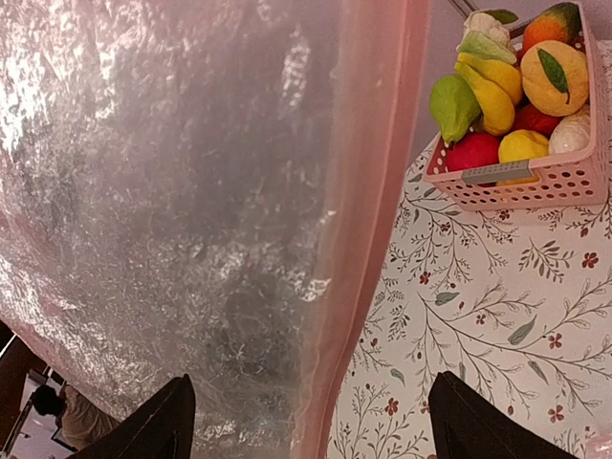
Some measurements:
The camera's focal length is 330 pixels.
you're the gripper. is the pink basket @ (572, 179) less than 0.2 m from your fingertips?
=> No.
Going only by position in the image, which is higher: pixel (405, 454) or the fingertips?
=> The fingertips.
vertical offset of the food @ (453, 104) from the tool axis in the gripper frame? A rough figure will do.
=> Up by 7 cm.
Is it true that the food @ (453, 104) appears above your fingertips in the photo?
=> Yes.
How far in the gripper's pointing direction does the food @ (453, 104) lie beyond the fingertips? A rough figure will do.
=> 29 cm.
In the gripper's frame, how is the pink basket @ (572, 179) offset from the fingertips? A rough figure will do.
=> Right by 24 cm, up by 3 cm, forward by 16 cm.
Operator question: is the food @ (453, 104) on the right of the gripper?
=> Yes.
